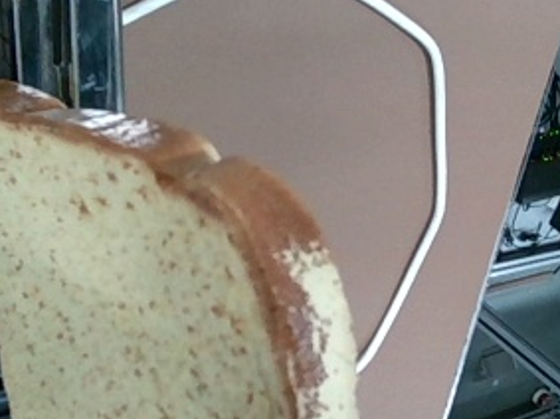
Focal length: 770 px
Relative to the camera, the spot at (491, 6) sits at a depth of 54.3 centimeters.
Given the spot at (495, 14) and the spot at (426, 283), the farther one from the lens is the spot at (426, 283).
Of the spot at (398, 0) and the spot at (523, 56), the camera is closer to the spot at (398, 0).
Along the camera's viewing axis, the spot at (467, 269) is 66.7 centimeters out.
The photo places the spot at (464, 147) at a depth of 59.4 centimeters.
